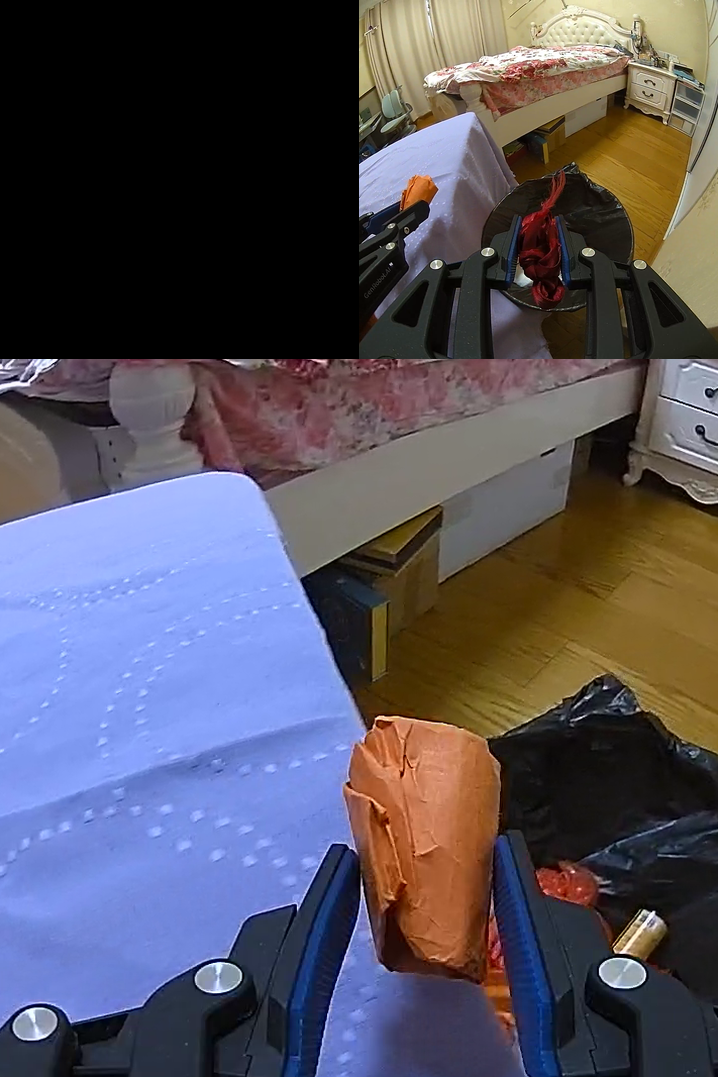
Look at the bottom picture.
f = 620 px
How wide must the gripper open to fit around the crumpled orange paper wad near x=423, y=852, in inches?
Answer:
~1.0 in
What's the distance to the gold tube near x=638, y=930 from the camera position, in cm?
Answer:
~34.4 cm
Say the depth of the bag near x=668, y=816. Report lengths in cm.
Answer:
~38.5 cm
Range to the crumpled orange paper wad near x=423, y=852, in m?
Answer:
~0.110 m
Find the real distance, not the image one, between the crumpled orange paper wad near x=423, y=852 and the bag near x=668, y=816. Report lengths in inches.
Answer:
~12.8 in
